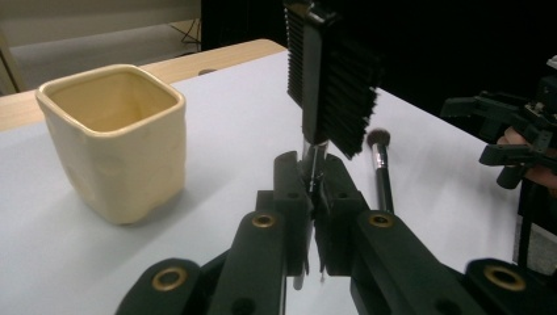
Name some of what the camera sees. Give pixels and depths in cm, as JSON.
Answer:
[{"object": "slim black comb-like brush", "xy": [331, 84], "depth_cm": 7.1}]

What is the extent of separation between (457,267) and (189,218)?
0.286 metres

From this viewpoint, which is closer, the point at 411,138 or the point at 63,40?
the point at 411,138

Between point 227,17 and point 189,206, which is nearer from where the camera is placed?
point 189,206

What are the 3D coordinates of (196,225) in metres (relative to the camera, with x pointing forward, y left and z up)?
(0.272, 0.079, -0.065)

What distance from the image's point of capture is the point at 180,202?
0.285 meters

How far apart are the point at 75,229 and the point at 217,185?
131mm

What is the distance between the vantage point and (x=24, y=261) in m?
0.216

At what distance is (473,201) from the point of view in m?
0.391

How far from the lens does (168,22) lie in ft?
5.311

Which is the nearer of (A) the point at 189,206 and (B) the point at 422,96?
(A) the point at 189,206

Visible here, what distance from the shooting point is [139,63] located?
1705 millimetres

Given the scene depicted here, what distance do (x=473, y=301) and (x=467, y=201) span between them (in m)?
0.409

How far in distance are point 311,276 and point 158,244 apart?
14.0 centimetres

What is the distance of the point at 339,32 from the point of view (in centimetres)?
6.4

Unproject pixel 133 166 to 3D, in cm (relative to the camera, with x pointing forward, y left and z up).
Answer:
(20.9, 10.8, -0.6)

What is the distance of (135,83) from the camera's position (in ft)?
0.834

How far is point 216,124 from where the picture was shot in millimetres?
388
